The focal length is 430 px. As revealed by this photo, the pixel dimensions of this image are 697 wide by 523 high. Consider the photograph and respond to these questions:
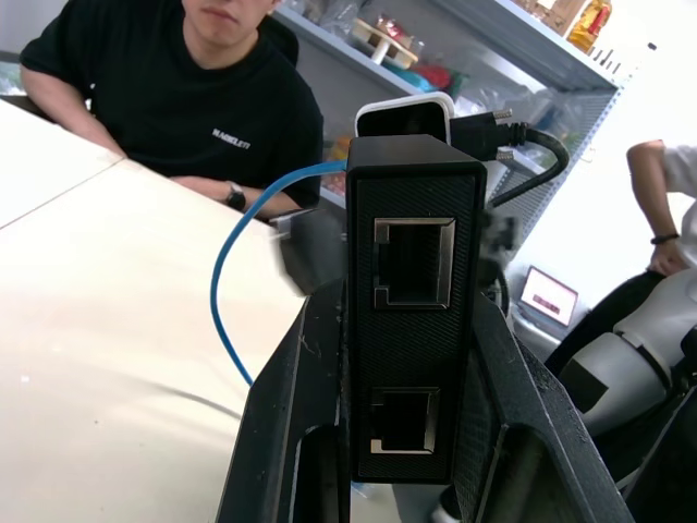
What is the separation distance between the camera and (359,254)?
0.068m

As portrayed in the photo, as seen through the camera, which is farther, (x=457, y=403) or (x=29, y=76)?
(x=29, y=76)

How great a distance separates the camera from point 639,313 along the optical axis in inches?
13.09

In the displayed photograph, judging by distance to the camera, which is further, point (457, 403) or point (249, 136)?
point (249, 136)

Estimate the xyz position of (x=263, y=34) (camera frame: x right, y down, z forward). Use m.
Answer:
(-0.168, -0.450, 0.836)

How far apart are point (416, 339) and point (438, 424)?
1.7cm

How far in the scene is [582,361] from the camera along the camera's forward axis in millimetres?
331

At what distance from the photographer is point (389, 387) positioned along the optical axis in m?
0.072

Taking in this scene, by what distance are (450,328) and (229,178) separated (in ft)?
2.854

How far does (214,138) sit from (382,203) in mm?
867

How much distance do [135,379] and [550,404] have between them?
0.300 m

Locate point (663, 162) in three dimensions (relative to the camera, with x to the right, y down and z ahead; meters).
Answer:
(0.715, -0.228, 0.961)

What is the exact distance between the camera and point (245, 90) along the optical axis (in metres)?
0.836

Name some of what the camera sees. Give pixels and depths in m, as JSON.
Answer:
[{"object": "box", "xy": [414, 328], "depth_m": 0.070}]

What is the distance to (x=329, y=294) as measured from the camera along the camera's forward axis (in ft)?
0.274

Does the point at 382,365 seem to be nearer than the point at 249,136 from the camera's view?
Yes

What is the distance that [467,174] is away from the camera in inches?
2.56

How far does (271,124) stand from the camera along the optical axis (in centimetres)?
86.2
